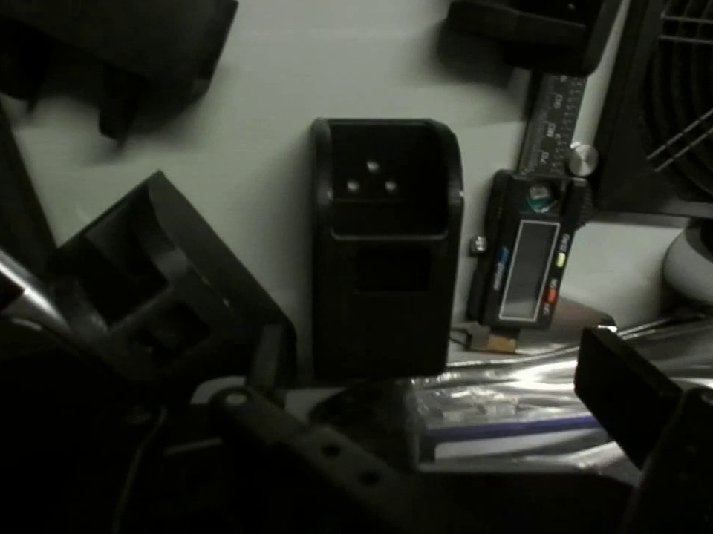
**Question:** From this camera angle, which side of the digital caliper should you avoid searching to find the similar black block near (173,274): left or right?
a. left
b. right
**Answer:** b.

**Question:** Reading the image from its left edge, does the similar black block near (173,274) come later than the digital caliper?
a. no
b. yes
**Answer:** a.

